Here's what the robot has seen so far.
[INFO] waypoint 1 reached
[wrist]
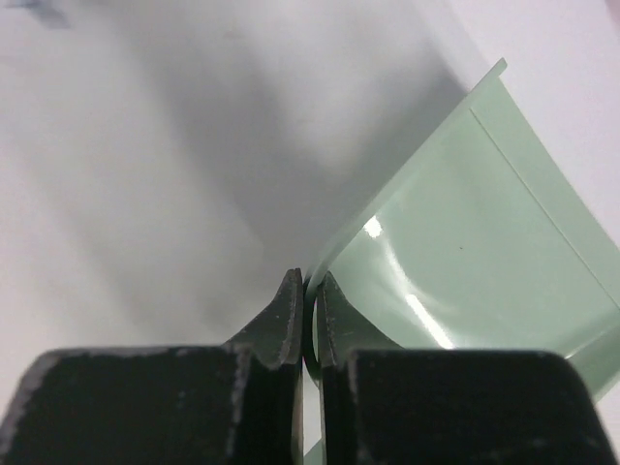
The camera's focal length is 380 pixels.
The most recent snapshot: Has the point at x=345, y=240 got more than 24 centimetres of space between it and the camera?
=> no
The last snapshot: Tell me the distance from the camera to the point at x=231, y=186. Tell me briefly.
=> 18.4 centimetres or so.
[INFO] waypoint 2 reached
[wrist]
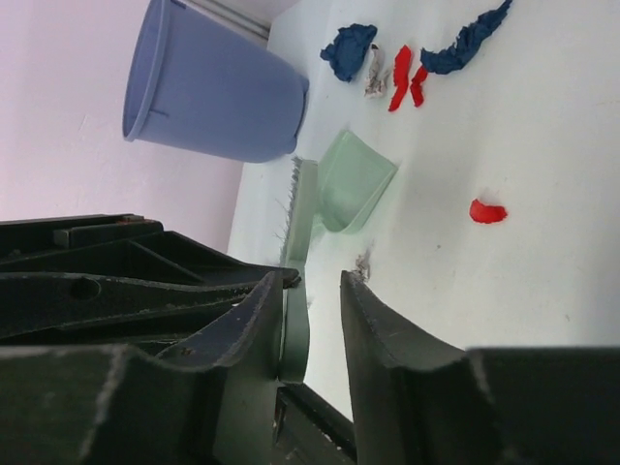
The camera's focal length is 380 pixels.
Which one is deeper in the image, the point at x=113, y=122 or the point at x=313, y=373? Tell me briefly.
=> That's the point at x=113, y=122.
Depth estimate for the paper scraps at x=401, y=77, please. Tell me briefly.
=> The depth is 50.1 centimetres.
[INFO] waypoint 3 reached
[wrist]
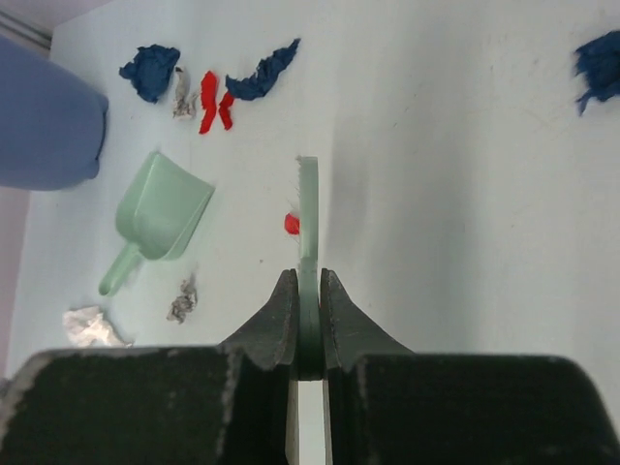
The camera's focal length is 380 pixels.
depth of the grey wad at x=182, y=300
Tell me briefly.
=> Approximately 49.2 centimetres.
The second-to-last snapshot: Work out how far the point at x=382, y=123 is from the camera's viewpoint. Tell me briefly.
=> Roughly 52.7 centimetres.
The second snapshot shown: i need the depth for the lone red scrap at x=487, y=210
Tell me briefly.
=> Roughly 37.4 centimetres.
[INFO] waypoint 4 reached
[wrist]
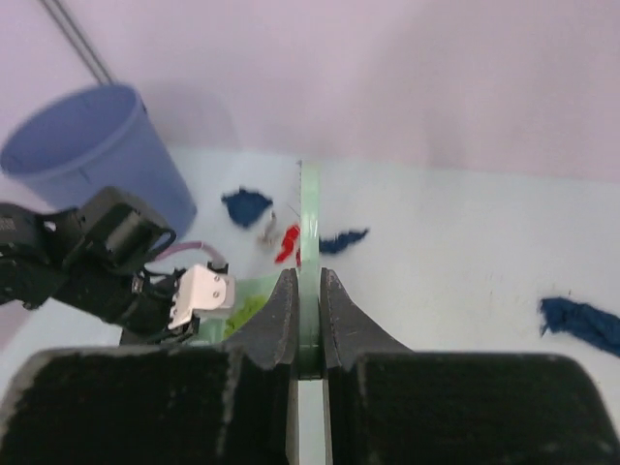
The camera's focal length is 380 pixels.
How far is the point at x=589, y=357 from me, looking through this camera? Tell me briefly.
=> It's 48.7 centimetres away.
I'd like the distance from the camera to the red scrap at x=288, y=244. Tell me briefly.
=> Approximately 70.7 centimetres.
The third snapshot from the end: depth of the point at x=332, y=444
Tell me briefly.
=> 51.2 centimetres, roughly.
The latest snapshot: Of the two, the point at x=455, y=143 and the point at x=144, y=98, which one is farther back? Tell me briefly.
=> the point at x=144, y=98
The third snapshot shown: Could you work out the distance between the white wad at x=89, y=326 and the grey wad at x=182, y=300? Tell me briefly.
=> It's about 18.9 centimetres.
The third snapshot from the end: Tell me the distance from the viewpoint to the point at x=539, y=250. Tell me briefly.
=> About 33.7 centimetres from the camera.
